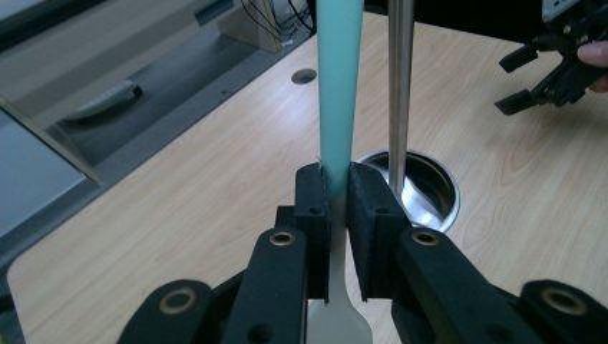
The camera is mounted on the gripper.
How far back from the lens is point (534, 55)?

Estimated at 41 cm.

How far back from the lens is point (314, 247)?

Estimated at 8 cm.

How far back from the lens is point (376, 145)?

Estimated at 45 cm.

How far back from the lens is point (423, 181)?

Estimated at 39 cm.

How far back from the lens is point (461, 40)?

Estimated at 56 cm.

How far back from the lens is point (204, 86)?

Estimated at 175 cm.

